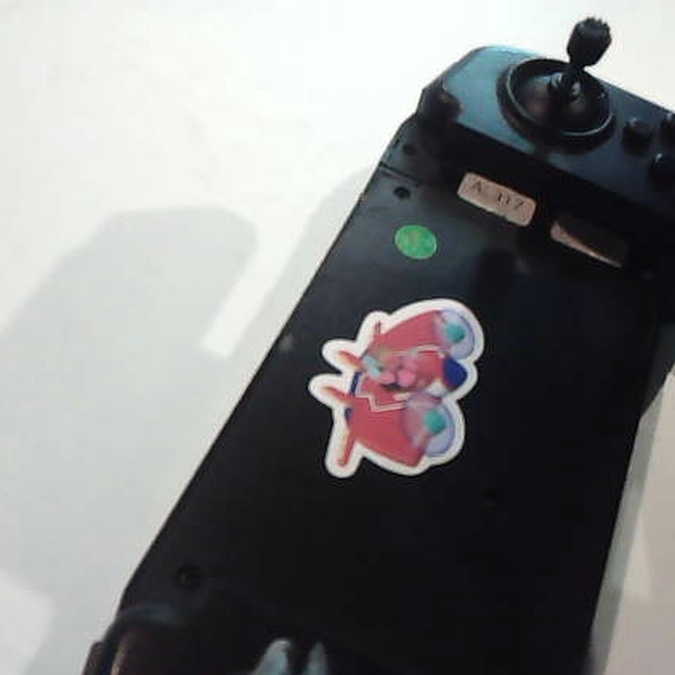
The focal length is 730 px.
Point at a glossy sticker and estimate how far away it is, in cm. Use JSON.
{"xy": [398, 387], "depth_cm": 15.4}
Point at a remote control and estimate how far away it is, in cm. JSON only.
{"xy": [483, 531], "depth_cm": 14.1}
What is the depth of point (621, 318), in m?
0.177
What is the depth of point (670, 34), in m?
0.292
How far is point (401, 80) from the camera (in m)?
0.234
